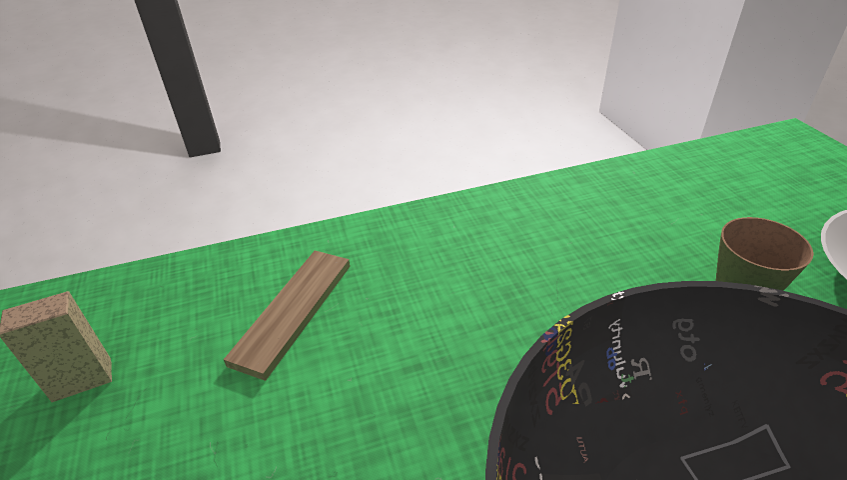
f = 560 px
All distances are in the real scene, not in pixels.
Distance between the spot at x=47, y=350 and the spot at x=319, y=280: 7.0 inches
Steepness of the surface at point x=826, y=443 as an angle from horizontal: 40 degrees
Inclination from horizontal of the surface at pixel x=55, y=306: 0 degrees
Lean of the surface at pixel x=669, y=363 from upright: 42 degrees
